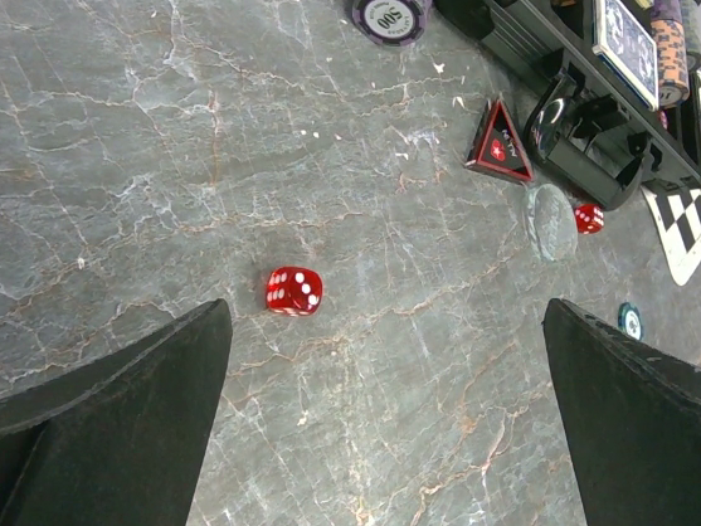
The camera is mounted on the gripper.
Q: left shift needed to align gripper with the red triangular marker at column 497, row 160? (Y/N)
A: N.
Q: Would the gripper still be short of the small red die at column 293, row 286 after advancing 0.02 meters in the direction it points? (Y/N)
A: Y.
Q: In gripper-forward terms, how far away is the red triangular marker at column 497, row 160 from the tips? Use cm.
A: 18.6 centimeters.
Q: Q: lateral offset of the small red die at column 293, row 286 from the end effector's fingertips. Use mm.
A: Left 38 millimeters.
